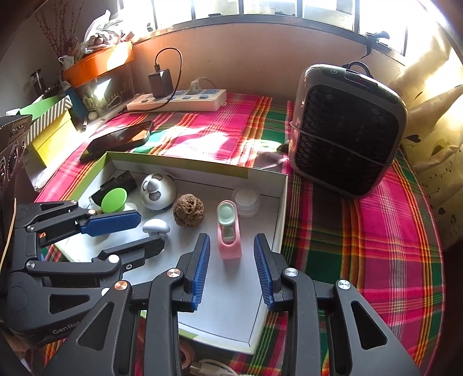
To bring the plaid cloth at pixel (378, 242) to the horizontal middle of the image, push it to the left.
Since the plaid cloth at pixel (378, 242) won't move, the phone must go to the right in the image to meet it.
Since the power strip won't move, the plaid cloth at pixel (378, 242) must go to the left in the image to meet it.
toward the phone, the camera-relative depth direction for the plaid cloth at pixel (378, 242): farther
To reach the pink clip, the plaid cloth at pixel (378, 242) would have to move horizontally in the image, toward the left.
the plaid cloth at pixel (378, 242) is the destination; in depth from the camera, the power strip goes closer
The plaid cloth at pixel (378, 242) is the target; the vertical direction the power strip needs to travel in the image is down.
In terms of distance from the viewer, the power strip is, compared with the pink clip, farther.
